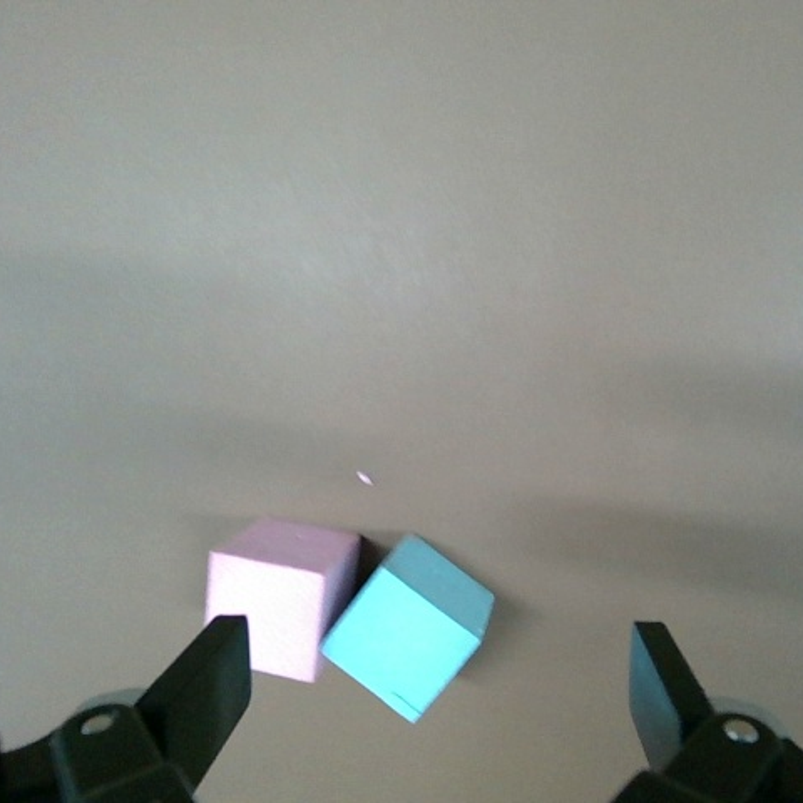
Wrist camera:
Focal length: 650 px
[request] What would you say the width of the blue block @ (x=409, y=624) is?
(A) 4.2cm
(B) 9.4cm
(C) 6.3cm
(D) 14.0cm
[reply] (C)
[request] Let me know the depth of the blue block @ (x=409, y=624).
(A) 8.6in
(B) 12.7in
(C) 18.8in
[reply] (B)
